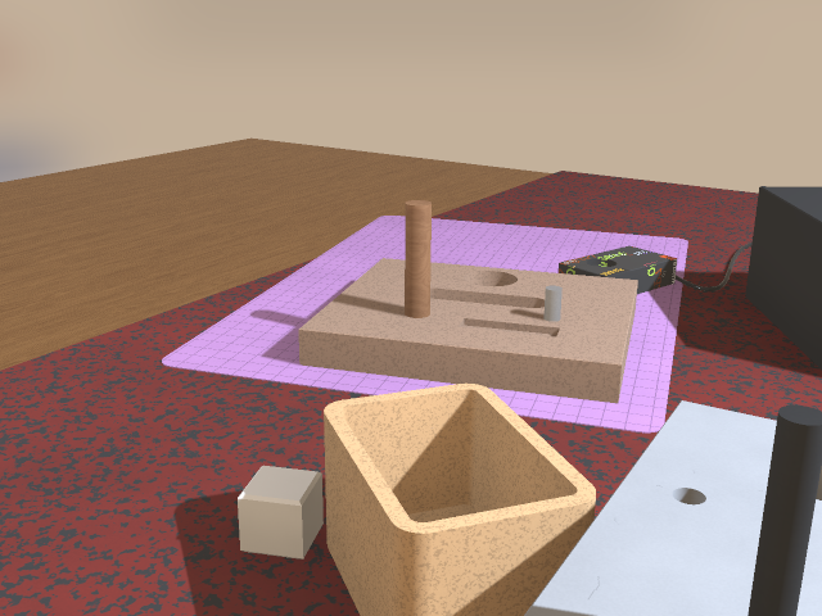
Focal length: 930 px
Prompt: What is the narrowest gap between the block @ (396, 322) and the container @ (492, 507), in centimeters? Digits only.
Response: 12

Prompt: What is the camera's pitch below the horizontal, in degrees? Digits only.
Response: 19

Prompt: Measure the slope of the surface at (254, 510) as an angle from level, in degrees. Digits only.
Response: 90

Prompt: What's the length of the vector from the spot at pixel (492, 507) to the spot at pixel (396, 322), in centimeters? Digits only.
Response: 19

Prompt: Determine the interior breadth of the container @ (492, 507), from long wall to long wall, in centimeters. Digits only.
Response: 5

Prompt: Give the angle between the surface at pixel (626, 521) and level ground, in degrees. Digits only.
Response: 0

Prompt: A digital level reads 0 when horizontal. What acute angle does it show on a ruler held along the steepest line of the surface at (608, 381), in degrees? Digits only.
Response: 90

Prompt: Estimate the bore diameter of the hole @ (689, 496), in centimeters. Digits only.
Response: 1

